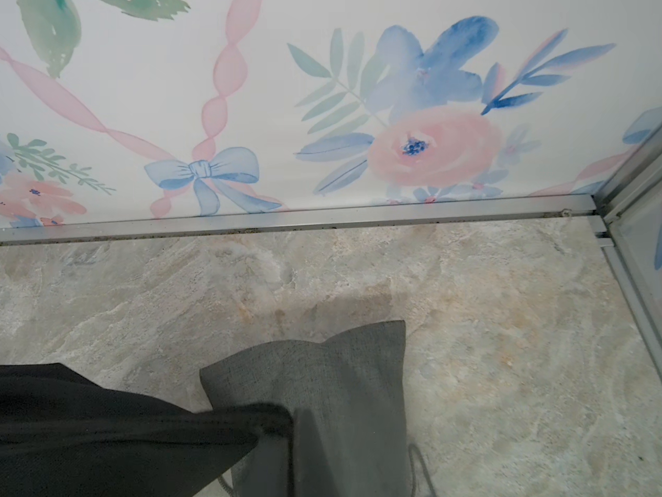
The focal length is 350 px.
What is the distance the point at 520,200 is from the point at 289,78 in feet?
1.002

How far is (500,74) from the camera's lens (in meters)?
0.296

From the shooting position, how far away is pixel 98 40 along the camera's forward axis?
0.813 feet

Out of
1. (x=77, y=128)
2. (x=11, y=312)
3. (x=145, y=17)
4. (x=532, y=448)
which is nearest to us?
(x=145, y=17)

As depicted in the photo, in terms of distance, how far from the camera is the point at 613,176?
16.08 inches

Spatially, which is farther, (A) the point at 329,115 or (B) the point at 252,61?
(A) the point at 329,115

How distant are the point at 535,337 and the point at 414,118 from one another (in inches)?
10.05

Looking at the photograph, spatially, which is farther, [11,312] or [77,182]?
[11,312]

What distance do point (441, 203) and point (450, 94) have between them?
0.147m

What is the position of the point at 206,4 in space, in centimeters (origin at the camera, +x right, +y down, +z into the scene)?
(-8.9, -16.2, 23.3)

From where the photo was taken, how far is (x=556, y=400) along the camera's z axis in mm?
377

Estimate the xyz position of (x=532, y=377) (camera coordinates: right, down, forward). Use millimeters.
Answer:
(200, 120, 386)

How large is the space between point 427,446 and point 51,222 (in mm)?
510

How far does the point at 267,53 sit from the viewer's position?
26.7 centimetres

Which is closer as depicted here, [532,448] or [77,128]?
[77,128]

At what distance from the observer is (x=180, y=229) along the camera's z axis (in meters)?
0.450

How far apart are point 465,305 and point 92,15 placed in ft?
1.421

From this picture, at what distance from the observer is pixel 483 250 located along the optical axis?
1.489 feet

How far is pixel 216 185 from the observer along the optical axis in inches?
15.41

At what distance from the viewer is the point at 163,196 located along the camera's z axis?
401mm

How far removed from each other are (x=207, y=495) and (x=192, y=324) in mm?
160

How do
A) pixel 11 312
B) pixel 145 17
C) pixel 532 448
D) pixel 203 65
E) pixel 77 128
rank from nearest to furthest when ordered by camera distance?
pixel 145 17
pixel 203 65
pixel 77 128
pixel 532 448
pixel 11 312

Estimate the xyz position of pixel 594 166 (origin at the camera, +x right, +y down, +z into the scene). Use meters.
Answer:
(0.272, -0.081, 0.394)
